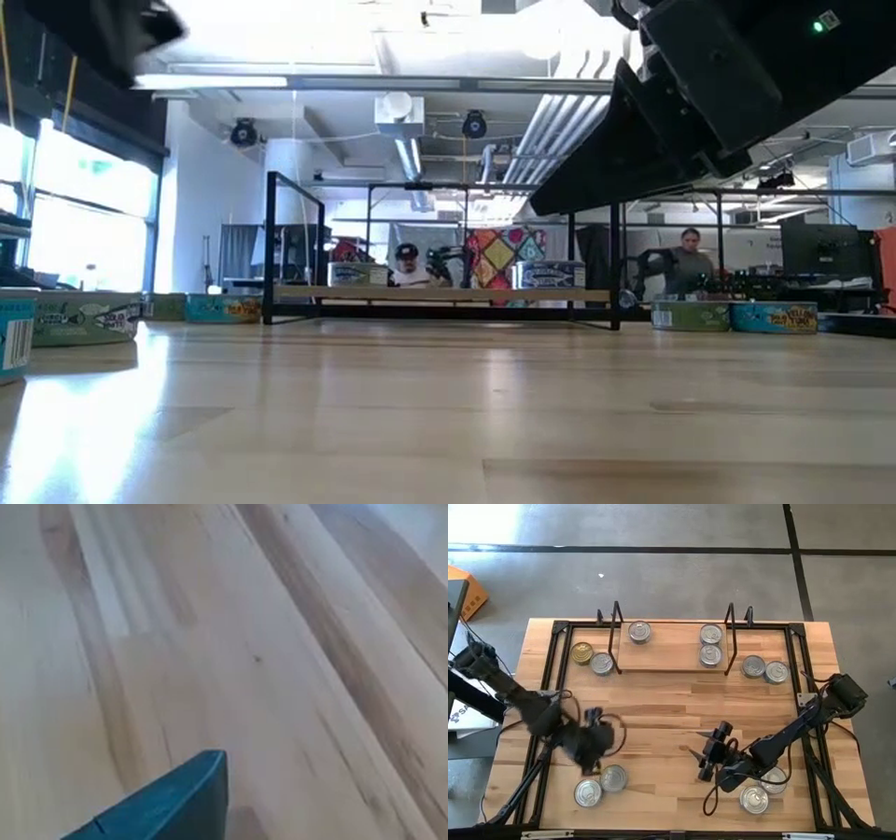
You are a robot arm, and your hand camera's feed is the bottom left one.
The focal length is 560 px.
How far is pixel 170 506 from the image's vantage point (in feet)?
1.044

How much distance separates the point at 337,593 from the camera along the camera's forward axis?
277mm

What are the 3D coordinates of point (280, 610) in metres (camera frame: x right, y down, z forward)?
(0.028, -0.029, 0.265)

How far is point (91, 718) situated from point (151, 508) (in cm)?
14.6

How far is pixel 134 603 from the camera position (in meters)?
0.262

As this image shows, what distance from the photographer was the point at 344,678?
0.239 meters

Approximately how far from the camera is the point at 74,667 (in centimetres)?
23.4

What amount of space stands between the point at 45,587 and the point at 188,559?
68 millimetres

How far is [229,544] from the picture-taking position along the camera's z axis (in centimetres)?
29.8

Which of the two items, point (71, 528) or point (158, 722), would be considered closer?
point (158, 722)

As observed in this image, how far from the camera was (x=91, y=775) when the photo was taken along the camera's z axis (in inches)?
7.93

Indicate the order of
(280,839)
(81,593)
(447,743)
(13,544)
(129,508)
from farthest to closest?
(129,508) → (13,544) → (81,593) → (447,743) → (280,839)

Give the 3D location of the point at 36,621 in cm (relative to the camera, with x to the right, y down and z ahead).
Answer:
(-7.7, -2.1, 25.0)

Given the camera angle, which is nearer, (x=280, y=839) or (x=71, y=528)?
(x=280, y=839)

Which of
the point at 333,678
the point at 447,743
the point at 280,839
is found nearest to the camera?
the point at 280,839

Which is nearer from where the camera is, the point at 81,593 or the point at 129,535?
the point at 81,593

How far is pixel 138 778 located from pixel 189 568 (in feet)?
0.396

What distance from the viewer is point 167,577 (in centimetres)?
27.7

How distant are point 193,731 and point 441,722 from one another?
10.3 cm

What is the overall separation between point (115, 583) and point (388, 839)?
167 mm

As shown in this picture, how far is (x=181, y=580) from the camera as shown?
275mm

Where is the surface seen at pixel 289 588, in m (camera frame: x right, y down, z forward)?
(0.033, -0.042, 0.277)

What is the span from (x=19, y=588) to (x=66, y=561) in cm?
2.7
